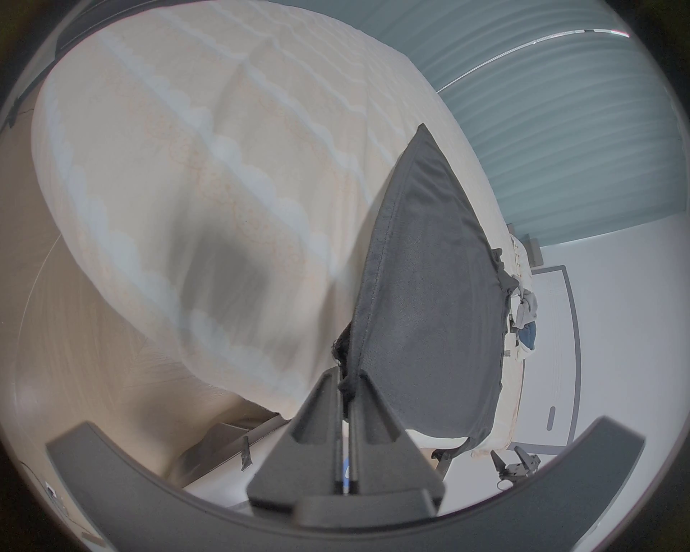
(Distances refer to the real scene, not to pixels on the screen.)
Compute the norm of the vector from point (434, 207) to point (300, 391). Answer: 24 cm.
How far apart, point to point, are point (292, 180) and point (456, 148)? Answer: 63 cm.
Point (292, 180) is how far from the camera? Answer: 11 cm.
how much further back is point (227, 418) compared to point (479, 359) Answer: 9 cm.
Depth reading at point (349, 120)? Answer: 15 cm.
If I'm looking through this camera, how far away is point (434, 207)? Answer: 22 cm.
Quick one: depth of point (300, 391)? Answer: 10 cm.
